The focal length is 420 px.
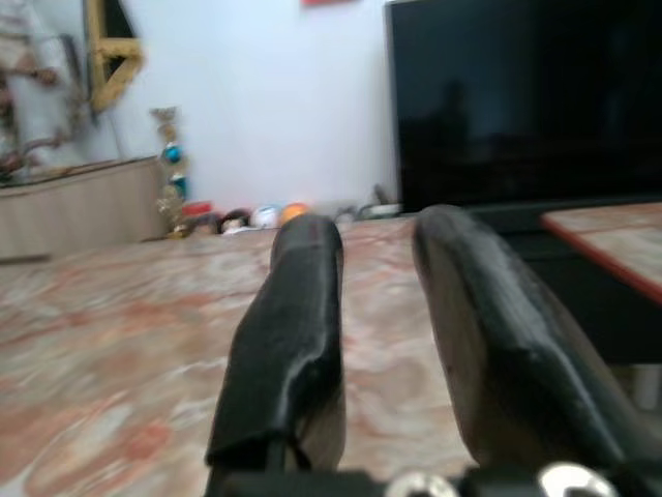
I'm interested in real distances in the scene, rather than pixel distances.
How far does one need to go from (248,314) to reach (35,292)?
2.808 feet

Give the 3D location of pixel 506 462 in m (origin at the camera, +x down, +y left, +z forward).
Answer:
(0.041, -0.033, 0.077)

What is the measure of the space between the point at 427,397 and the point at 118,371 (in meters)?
0.323

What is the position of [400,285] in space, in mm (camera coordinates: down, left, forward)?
(58, -104, 598)

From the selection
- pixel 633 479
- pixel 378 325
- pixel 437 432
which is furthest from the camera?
pixel 378 325

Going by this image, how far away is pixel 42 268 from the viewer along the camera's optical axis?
0.903 meters

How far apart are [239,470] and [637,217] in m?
0.973

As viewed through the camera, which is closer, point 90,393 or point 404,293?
point 90,393

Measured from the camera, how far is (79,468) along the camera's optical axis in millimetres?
314

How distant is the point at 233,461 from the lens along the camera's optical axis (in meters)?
0.067

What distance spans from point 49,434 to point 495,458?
1.325 ft

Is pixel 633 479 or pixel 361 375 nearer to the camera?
pixel 633 479

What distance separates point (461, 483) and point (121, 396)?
414 millimetres

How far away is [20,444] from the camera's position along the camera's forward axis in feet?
1.139

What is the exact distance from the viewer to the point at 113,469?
0.309 m

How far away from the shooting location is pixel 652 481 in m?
0.062

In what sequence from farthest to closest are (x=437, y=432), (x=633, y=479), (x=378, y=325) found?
1. (x=378, y=325)
2. (x=437, y=432)
3. (x=633, y=479)

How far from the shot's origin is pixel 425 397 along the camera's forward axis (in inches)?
13.96

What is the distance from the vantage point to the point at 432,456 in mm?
290

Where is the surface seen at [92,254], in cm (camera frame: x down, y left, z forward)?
(2.2, 55.6, 97.4)

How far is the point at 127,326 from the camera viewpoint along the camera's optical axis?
0.551m

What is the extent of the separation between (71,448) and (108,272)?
557 millimetres

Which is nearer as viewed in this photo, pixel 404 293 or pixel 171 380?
pixel 171 380
